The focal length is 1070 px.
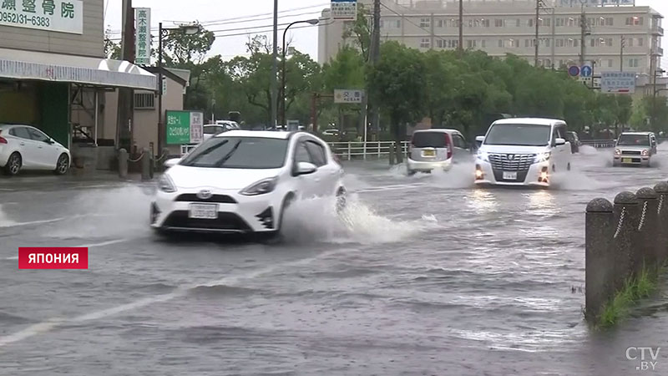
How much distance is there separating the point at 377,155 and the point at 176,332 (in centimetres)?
4478

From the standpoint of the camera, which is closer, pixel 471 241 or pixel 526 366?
pixel 526 366

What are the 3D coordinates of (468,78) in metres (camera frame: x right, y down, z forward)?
(8.15, -6.63, 65.38)

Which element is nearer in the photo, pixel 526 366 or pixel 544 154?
pixel 526 366

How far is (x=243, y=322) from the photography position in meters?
8.76

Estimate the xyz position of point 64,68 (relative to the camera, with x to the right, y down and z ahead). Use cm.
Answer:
(-767, -339, 3062)

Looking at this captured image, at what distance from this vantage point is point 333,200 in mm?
16047

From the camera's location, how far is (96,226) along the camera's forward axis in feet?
51.6

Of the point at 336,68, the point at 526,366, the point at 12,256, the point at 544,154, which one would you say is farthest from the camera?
the point at 336,68

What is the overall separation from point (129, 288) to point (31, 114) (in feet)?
83.0

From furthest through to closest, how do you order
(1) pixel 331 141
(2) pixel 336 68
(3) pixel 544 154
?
(2) pixel 336 68 → (1) pixel 331 141 → (3) pixel 544 154

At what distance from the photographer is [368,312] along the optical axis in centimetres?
932

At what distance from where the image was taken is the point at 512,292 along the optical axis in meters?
10.6

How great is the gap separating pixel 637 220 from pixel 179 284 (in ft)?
14.9

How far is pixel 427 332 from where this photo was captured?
8.51m

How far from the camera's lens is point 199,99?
76.6 metres

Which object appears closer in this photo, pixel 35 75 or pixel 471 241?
pixel 471 241

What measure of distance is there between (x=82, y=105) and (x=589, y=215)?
29.2 metres

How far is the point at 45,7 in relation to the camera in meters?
32.3

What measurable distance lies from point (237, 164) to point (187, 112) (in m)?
24.6

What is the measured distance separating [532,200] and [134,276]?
46.7ft

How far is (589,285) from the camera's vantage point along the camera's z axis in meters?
8.98

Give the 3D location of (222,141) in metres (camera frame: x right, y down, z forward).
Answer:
(-1.60, -0.67, 15.43)
